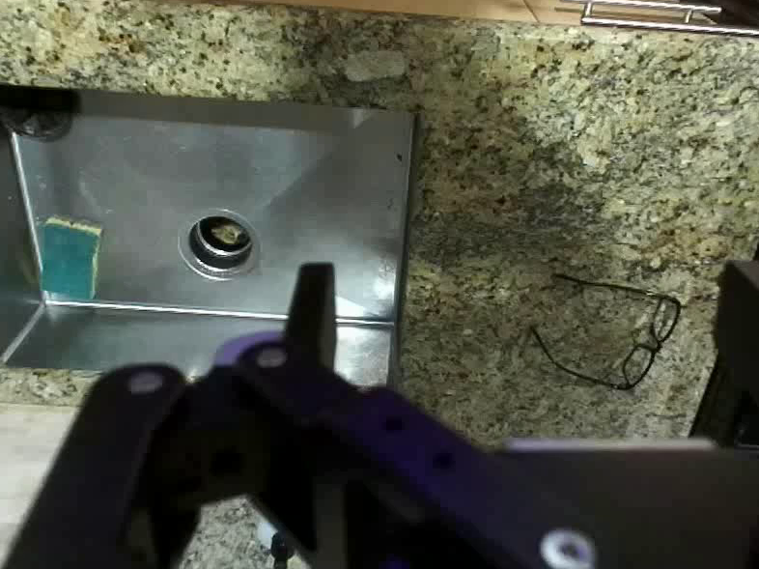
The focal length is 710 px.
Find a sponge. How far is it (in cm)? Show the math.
Position in the image: (70, 234)
Edges: (41, 255), (96, 261)
Size in pixels = sqrt((96 - 41)^2 + (261 - 255)^2) = 55 px
Physical size: about 7.5 cm
Distance = focal length * physical size / size in pixels = 710 * 7.5 / 55 = 96.8 cm
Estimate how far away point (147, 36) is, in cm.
70.0
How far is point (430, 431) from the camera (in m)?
0.09
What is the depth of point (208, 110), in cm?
89.5
